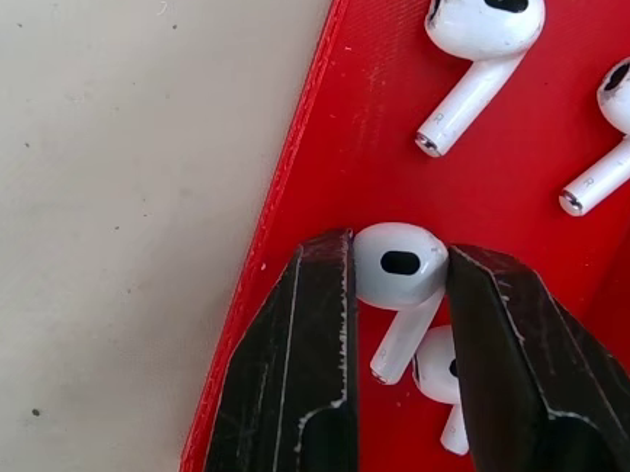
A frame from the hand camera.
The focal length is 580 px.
Tell me how far into the scene the red tray located at <508, 222> sits, measured from the camera. I'd estimate 10.7 centimeters.
Please report the distance between the lens and pixel <417, 137>. Depth: 9.7 centimeters.
For pixel <164, 462> and pixel <399, 21>, whose distance to the camera is larger? Pixel <164, 462> is further away.
How far back from the lens is pixel <174, 247>? Roughly 10.2 centimeters from the viewpoint.
